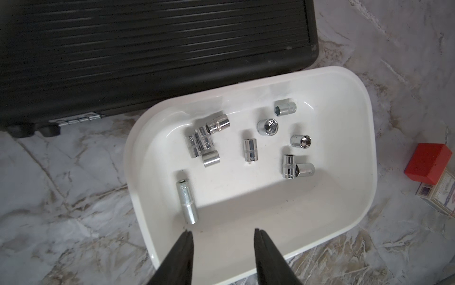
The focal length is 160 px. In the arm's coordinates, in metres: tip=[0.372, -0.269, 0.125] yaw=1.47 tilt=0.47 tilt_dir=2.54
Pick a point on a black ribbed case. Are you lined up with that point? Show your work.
Black ribbed case: pixel (147, 49)
Going straight down, the gripper lands at: (204, 186)
Gap right in the picture ≈ -0.049 m
Gap up in the picture ≈ 0.119 m
Picture right, in the arm's axes = (cos(yaw), sin(yaw)) = (cos(1.47), sin(1.47)) = (0.101, 0.995)
Picture up, in the arm's axes = (-sin(yaw), cos(yaw)) = (-0.995, 0.101)
Move = gap right × picture right + gap up × picture up = -0.049 × (0.101, 0.995) + 0.119 × (-0.995, 0.101) = (-0.123, -0.037) m
Goal = tip + move = (0.372, -0.269) + (-0.123, -0.037) = (0.249, -0.306) m
Distance to move = √((-0.123)² + (-0.037)²) = 0.128 m
Lined up (within 0.02 m)? 0.128 ≥ 0.02, so no
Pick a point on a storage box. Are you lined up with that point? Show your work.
Storage box: pixel (133, 158)
Going straight down, the gripper lands at: (204, 186)
Gap right in the picture ≈ -0.062 m
Gap up in the picture ≈ 0.041 m
Picture right, in the arm's axes = (cos(yaw), sin(yaw)) = (cos(1.47), sin(1.47)) = (0.101, 0.995)
Picture up, in the arm's axes = (-sin(yaw), cos(yaw)) = (-0.995, 0.101)
Move = gap right × picture right + gap up × picture up = -0.062 × (0.101, 0.995) + 0.041 × (-0.995, 0.101) = (-0.047, -0.058) m
Goal = tip + move = (0.372, -0.269) + (-0.047, -0.058) = (0.325, -0.327) m
Distance to move = √((-0.047)² + (-0.058)²) = 0.075 m
Lined up (within 0.02 m)? 0.075 ≥ 0.02, so no
